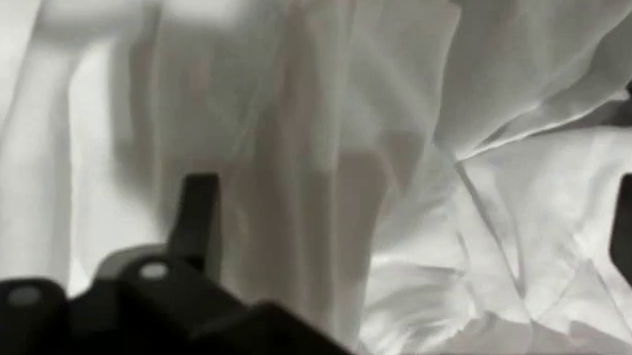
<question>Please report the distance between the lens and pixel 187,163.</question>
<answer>165mm</answer>
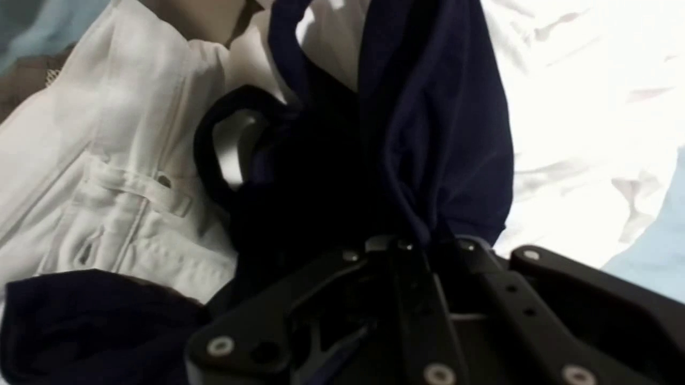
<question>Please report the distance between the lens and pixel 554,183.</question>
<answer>261mm</answer>
